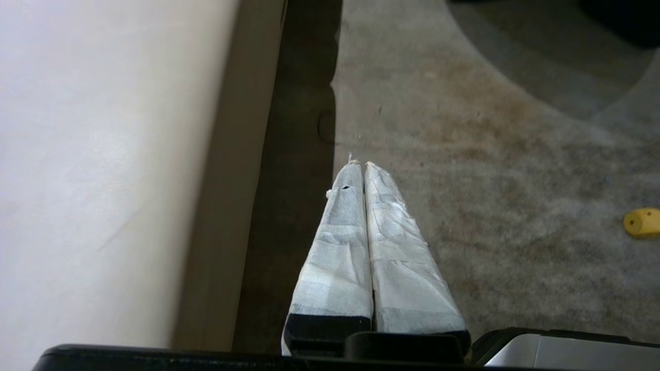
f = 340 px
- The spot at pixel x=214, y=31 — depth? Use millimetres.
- approx. 339 mm
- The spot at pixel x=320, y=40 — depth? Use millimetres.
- approx. 888 mm
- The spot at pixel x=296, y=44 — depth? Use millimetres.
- approx. 884 mm
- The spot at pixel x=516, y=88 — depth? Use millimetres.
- approx. 839 mm
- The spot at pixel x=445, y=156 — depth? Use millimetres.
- approx. 770 mm
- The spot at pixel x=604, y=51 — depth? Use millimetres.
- approx. 885 mm
